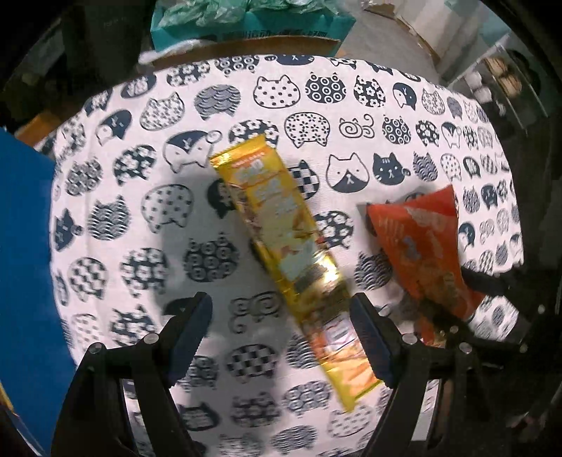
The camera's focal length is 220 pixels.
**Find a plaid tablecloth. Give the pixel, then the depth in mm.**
I can't spot any plaid tablecloth.

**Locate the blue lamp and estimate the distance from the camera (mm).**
This image doesn't seem to have a blue lamp in it.

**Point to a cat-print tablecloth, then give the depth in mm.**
<175, 210>, 150 millimetres

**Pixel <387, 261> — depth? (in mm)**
The picture puts pixel <387, 261> at a depth of 176 millimetres.

